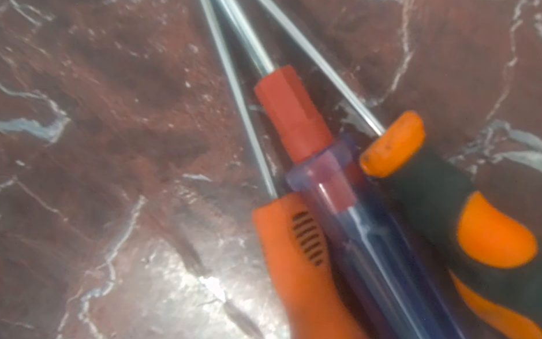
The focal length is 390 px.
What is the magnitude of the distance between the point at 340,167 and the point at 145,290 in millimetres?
76

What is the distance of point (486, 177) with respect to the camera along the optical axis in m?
0.10

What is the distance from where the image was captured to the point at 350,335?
10.1cm

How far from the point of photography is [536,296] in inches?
3.23

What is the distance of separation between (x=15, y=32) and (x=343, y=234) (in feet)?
0.37

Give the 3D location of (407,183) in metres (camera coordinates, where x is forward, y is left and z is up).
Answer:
(0.093, -0.035, -0.003)

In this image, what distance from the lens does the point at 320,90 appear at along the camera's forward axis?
11.2cm

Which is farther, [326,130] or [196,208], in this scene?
[196,208]

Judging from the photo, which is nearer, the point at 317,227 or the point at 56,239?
the point at 317,227

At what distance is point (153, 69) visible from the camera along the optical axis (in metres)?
0.12

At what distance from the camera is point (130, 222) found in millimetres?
131

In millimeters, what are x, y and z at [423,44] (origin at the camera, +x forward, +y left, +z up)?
(103, -44, 33)

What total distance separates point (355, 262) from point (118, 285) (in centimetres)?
7.8

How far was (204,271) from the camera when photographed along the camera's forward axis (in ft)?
0.42

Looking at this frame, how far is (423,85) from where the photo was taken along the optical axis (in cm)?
10.5

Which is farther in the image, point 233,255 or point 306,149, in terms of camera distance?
point 233,255

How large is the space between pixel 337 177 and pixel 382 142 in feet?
0.05

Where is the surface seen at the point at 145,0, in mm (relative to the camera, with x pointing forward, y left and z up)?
(120, 34, 45)

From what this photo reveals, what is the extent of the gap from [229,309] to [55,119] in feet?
0.25

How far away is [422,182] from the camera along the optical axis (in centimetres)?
9.2

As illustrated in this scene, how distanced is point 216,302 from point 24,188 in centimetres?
6.8
